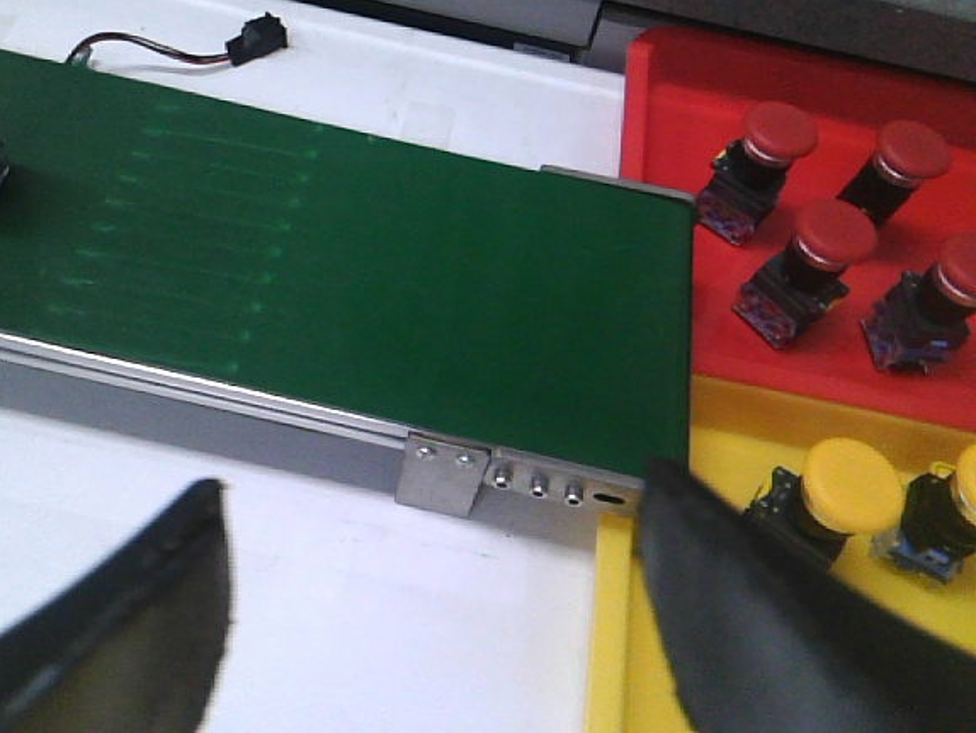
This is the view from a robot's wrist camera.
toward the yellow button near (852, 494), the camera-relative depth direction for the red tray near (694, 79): closer
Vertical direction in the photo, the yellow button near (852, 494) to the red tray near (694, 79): up.
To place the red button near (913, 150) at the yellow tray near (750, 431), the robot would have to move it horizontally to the left in the image.
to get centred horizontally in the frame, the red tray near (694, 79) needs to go left.
